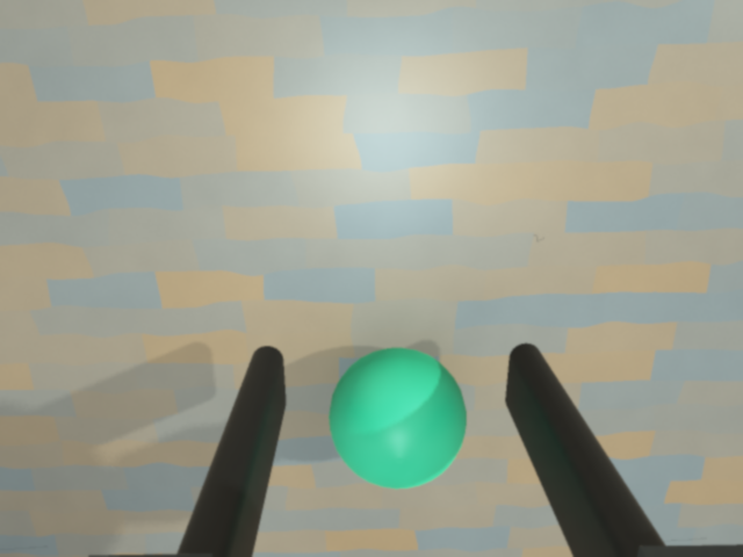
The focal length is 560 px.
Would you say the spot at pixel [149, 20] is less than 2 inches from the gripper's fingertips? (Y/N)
N.
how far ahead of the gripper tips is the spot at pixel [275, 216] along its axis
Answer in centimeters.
Around 2.8 centimeters.
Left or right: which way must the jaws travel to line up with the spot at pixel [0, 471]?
Left.
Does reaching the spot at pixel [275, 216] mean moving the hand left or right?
Left.
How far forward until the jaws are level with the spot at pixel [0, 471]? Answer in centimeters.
Around 3.2 centimeters.
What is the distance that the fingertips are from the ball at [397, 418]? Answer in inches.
Around 0.5 inches.
